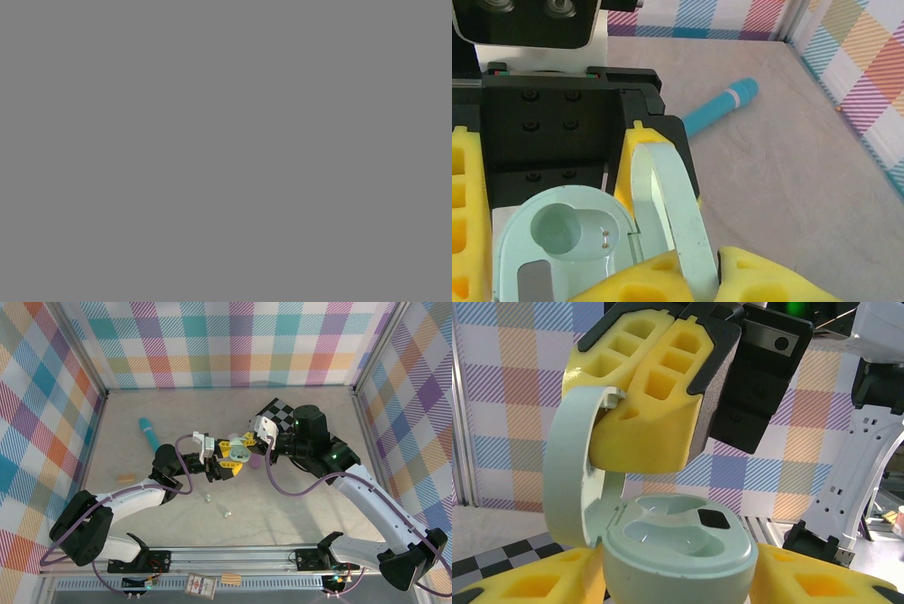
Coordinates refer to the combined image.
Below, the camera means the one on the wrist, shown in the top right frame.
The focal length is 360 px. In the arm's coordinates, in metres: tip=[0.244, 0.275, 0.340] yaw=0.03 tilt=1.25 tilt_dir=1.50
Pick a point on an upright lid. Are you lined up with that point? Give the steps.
Upright lid: pixel (675, 207)
Going straight down, the gripper lands at: (703, 269)
Error right in the picture ~ -0.012 m
Error up in the picture ~ 0.006 m
Picture right, in the arm's axes = (cos(yaw), sin(yaw)) = (cos(0.03), sin(0.03)) = (1.000, 0.030)
Picture up, in the arm's axes = (-sin(yaw), cos(yaw)) = (-0.030, 1.000)
Move = error right * picture right + error up * picture up = -0.012 * (1.000, 0.030) + 0.006 * (-0.030, 1.000) = (-0.012, 0.006) m
Target = tip + move = (0.244, 0.275) + (-0.012, 0.006) = (0.232, 0.281) m
Length of the move = sqrt((-0.012)**2 + 0.006**2) = 0.013 m
Lined up (within 0.02 m)? 0.013 < 0.02, so yes
